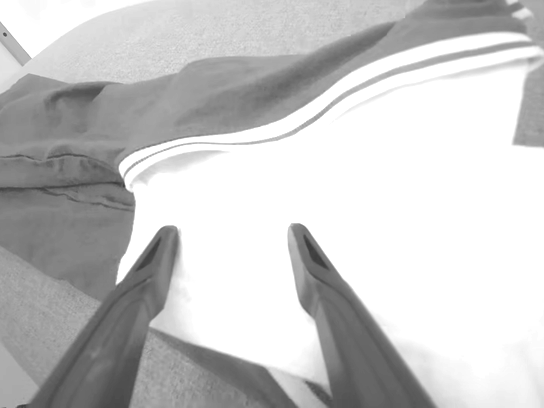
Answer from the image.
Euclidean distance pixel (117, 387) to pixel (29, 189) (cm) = 20.7
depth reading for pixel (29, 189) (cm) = 18.9
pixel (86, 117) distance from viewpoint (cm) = 20.0
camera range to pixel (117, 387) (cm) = 5.4
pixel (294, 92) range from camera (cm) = 15.4
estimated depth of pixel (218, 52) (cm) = 21.0
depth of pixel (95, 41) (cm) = 34.0
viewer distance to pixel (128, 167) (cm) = 13.8
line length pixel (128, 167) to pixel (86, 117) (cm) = 10.2
